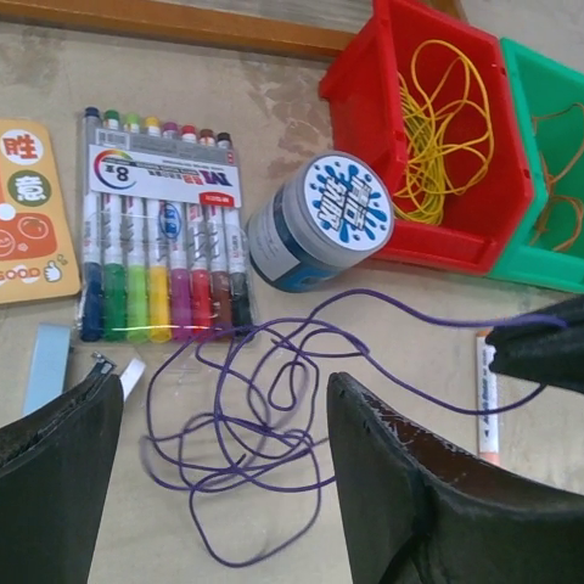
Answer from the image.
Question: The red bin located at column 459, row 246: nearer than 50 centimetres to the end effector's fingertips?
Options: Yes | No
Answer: Yes

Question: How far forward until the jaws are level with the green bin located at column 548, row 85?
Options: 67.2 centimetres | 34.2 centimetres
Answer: 34.2 centimetres

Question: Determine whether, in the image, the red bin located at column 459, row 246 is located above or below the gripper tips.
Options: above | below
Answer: above

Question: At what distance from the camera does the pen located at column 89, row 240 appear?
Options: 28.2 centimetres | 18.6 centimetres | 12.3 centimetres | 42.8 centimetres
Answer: 28.2 centimetres

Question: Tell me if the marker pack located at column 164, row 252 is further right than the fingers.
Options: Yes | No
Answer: No

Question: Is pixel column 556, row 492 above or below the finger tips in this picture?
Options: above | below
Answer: below

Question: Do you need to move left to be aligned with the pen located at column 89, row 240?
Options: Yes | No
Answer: Yes

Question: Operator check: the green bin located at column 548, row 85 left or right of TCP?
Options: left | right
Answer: right

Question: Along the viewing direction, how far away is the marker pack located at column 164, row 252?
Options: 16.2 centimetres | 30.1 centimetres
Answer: 30.1 centimetres

